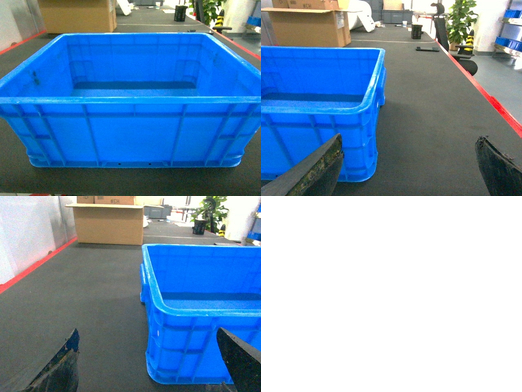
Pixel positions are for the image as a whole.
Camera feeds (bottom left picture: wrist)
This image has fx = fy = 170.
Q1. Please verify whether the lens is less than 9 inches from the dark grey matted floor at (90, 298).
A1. No

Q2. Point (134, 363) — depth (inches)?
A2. 13.3 inches or so.

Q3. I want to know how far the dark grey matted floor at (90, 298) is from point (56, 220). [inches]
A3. Approximately 32.3 inches.

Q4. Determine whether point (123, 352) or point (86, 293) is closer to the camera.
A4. That's point (123, 352).

